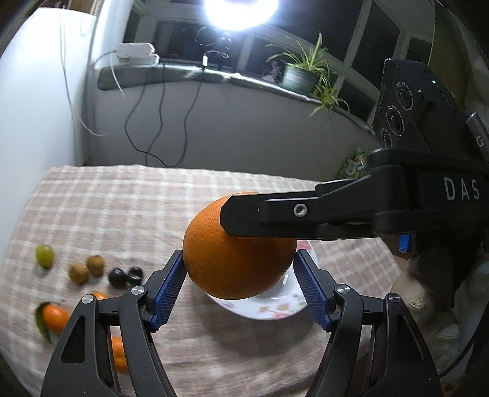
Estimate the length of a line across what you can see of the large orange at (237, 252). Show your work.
True span ≈ 5.8 cm
Edge pixels: (201, 210), (269, 288)
Span in the image = √((269 − 201)² + (288 − 210)²) = 103 px
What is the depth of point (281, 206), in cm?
7.0
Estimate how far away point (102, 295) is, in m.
0.148
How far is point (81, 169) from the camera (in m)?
0.290
